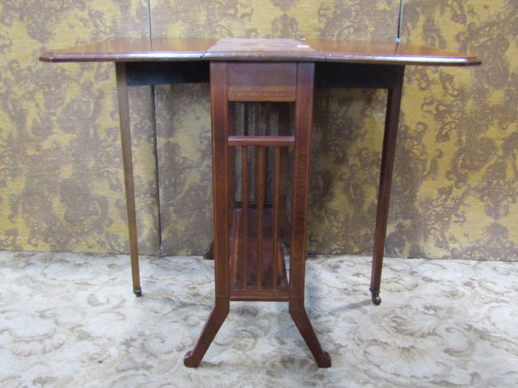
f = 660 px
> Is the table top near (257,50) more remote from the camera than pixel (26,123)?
No
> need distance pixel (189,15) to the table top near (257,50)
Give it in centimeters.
Somewhere around 55.0 cm.
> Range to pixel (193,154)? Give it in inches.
I'd say 75.3 in.
